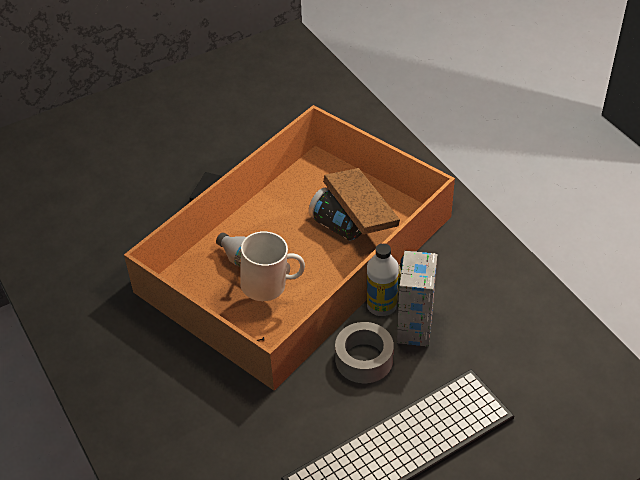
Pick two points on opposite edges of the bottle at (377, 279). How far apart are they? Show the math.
Real size ≈ 6.0 cm
Edge pixels: (367, 279), (397, 279)
Apparent size = 397 − 367 = 30 px
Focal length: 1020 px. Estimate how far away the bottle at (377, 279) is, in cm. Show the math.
Depth = focal length × real size / apparent size = 1020 × 6.0 / 30 = 204.0 cm
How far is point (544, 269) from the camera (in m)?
2.174
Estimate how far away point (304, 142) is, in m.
2.412
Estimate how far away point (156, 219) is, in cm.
230.8
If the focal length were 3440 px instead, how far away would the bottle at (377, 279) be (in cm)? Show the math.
Depth = focal length × real size / apparent size = 3440 × 6.0 / 30 = 688.0 cm
